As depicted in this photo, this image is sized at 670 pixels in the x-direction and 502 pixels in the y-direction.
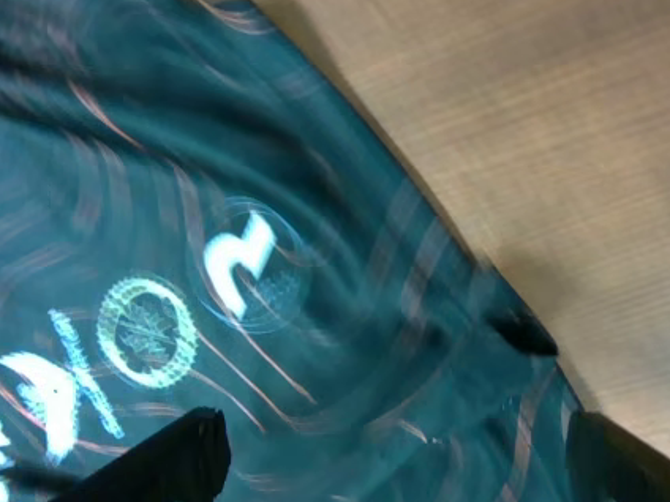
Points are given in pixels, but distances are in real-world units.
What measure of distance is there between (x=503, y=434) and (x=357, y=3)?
15.3 cm

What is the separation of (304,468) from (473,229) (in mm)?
105

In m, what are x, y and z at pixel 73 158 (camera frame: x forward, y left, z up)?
(0.222, 0.106, 0.038)

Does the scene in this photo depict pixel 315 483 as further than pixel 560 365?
Yes

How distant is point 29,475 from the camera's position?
0.772ft

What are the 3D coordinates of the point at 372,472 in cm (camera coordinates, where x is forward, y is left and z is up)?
(17.8, -1.3, -7.7)

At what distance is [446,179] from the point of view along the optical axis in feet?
0.544

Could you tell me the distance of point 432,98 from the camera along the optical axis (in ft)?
0.548

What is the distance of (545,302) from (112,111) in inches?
7.07

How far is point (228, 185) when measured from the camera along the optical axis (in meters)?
0.195

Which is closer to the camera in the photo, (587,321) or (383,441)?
(587,321)

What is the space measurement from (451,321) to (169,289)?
10.9cm

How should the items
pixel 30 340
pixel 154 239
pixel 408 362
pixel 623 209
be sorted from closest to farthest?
pixel 623 209 < pixel 408 362 < pixel 154 239 < pixel 30 340

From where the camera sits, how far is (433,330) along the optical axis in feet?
0.552

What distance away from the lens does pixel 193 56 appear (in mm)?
199

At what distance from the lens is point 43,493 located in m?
0.233

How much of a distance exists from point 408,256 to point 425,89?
0.184 ft

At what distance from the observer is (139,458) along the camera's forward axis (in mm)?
74

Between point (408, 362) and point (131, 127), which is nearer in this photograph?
point (408, 362)

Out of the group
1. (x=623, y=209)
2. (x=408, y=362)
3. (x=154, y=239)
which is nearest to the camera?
(x=623, y=209)

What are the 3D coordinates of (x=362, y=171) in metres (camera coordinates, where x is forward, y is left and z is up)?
(0.176, -0.010, 0.027)

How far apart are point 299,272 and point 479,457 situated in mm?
87

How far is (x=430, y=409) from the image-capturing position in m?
0.169
